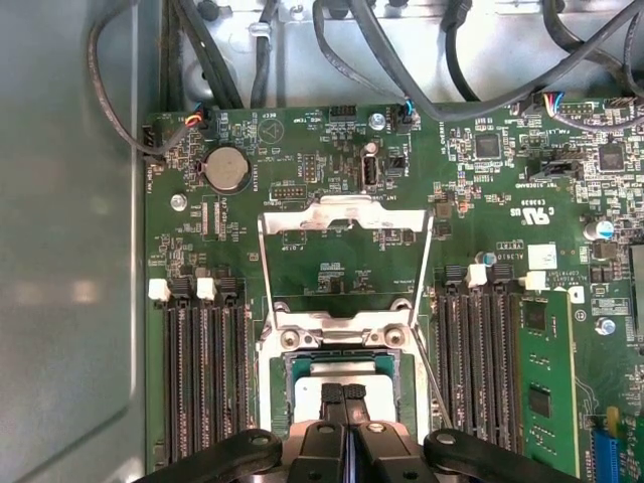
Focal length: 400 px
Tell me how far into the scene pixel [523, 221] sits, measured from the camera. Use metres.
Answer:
0.185m
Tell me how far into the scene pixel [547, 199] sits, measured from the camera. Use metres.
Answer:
0.185m
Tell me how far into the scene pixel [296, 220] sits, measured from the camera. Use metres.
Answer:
0.139m
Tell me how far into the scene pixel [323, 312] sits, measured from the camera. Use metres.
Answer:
0.182m
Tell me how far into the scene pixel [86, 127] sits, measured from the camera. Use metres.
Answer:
0.147m
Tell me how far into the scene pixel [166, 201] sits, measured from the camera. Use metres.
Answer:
0.188m
